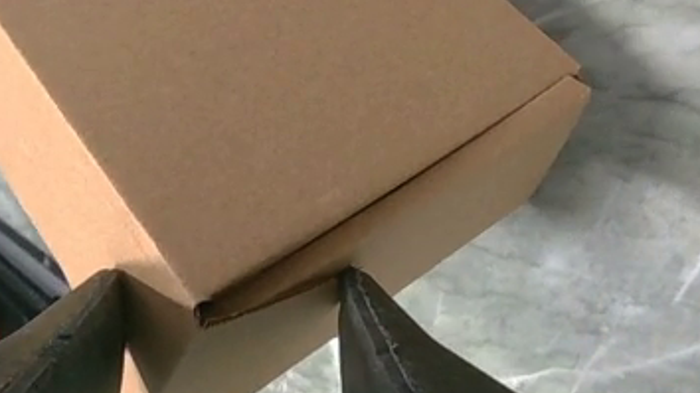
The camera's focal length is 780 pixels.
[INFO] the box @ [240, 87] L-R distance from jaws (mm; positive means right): +2
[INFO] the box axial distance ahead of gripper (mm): 27
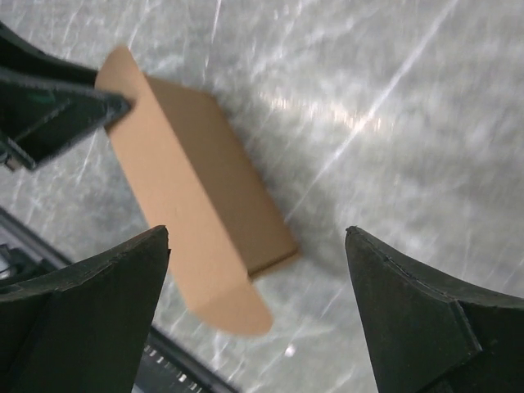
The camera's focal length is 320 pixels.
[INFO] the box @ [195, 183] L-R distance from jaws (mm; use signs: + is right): -45
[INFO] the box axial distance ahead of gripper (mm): 64
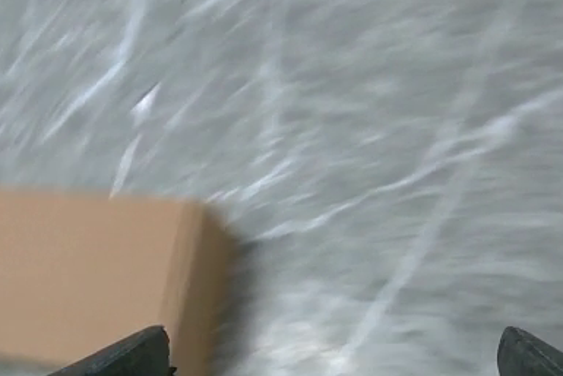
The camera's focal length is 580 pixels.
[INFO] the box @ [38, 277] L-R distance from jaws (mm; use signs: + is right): -161
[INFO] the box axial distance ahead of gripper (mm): 107
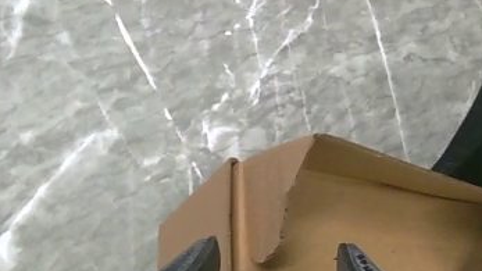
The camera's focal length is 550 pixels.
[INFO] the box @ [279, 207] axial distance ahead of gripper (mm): 25
